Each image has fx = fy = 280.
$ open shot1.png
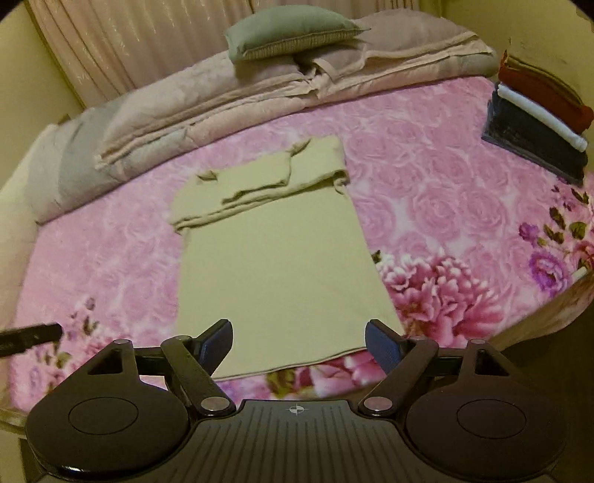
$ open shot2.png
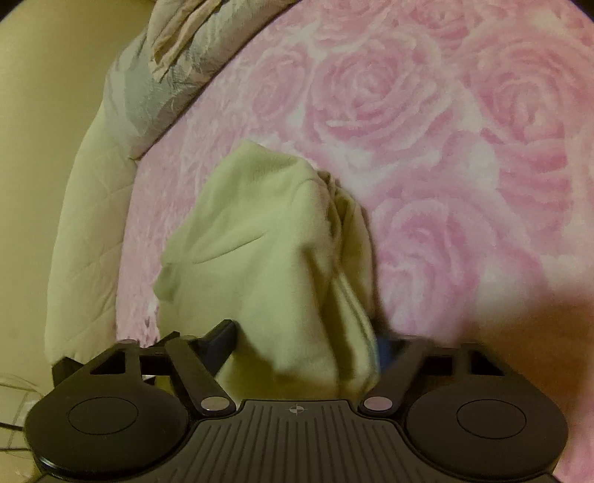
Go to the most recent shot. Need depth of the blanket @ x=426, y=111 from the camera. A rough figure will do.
about 5 in
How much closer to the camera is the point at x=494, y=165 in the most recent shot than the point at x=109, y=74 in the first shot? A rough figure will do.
46 in
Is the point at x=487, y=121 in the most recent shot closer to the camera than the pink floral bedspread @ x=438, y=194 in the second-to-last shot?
yep
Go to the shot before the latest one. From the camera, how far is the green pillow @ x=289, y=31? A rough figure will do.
about 23 in
